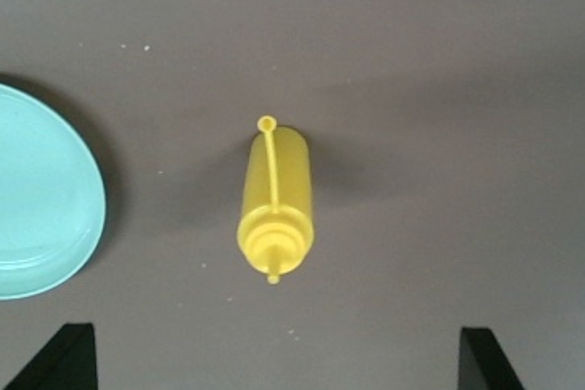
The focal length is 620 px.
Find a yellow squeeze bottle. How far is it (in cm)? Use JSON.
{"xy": [277, 225], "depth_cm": 37.8}
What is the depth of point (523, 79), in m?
0.51
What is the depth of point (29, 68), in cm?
48.9
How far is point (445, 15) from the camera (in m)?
0.49
